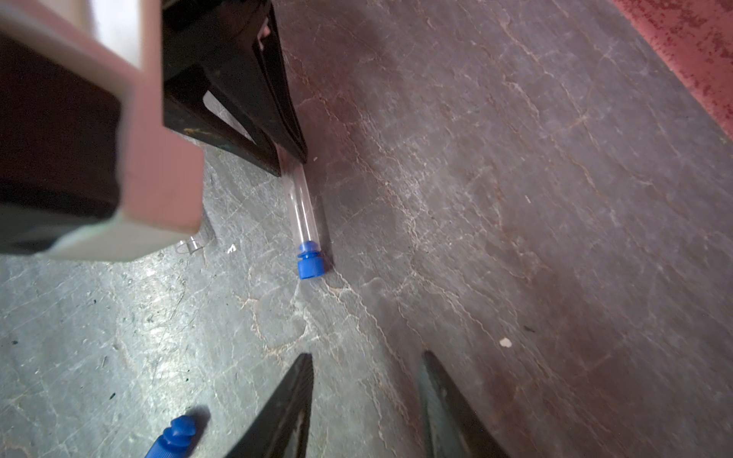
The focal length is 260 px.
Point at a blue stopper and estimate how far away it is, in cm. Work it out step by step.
Pixel: (311, 268)
Opposite edges: (306, 241), (313, 277)
Apparent span = sqrt((313 - 306)^2 + (277 - 241)^2) = 37 px
True span ≈ 2.2 cm
Depth = focal length * true span / apparent span = 260 * 2.2 / 37 = 15.5 cm
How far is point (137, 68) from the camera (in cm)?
6.0
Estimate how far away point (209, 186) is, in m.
0.178
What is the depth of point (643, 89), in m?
0.241
